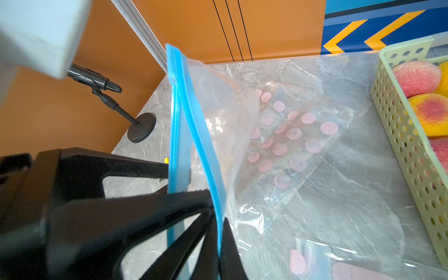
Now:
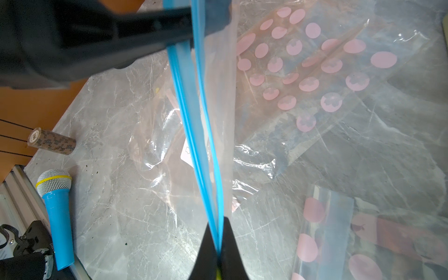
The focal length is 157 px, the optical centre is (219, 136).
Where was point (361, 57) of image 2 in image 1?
[314, 126]
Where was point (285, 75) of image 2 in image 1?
[264, 141]
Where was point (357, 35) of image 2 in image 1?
[312, 106]
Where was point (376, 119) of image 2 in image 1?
[337, 173]
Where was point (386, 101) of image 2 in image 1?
[341, 157]
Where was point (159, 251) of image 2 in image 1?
out of view
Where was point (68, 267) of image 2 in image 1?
out of view
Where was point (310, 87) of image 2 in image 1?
[280, 152]
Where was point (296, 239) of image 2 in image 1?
out of view
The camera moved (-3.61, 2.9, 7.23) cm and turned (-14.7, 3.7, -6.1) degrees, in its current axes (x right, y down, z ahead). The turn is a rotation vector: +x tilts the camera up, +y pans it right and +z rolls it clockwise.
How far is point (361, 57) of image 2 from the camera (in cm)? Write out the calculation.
In image 1: (314, 126)
Lens distortion: small, but non-square pixels can throw off triangulation
Depth: about 22.0 cm
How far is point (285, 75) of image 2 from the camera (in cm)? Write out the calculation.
In image 1: (264, 141)
Lens distortion: small
Without the rotation = (264, 141) rotated by (14.7, -3.7, 6.1) degrees = (255, 105)
Disparity in x = 255 - 285 = -30 px
Pixels from centre = 255 - 219 = 36 px
Depth = (focal length * move right - pixels from centre * move ahead) / disparity = (157 * (-3.61) - 36 * 7.23) / (-30) = (-566.77 - 260.28) / (-30) = -827.05 / (-30) = 27.6 cm
